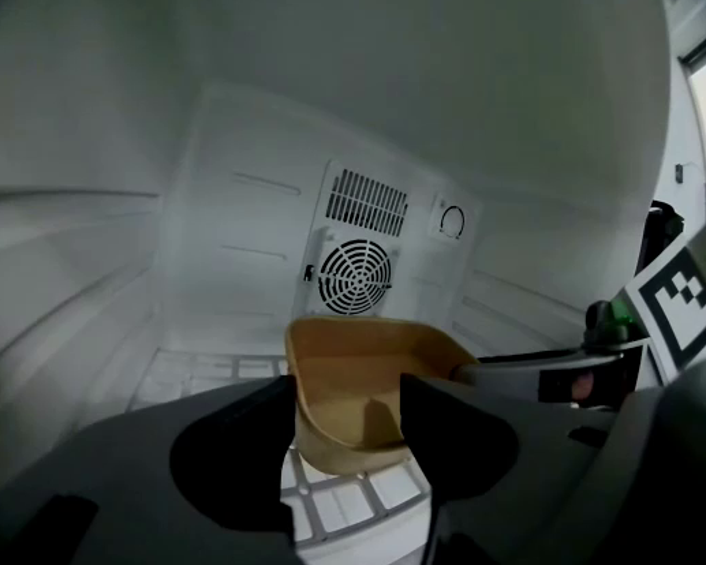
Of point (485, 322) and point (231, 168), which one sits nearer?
point (231, 168)

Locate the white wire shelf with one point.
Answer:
(336, 504)

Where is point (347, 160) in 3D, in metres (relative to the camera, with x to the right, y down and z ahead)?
(-0.004, -0.109, 0.167)

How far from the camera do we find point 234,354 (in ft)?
0.606

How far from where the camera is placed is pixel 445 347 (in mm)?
162

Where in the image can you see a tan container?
[351, 371]

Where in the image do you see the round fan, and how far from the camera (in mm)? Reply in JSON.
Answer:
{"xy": [357, 273], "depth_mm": 196}

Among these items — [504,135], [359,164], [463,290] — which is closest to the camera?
[504,135]

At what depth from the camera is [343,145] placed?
160 millimetres

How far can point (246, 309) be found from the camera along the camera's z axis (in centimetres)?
17.6

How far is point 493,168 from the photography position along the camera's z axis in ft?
0.527

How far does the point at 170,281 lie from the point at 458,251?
12.79 inches

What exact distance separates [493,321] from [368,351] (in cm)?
18.7

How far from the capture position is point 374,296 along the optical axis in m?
0.219

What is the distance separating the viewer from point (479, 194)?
0.234 m

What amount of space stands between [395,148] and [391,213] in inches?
2.60

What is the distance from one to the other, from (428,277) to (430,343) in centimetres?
11.3

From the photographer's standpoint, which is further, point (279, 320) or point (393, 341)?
point (279, 320)

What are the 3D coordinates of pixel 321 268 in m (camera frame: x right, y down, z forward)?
(-0.028, -0.013, 0.184)

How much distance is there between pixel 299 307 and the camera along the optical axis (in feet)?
0.651
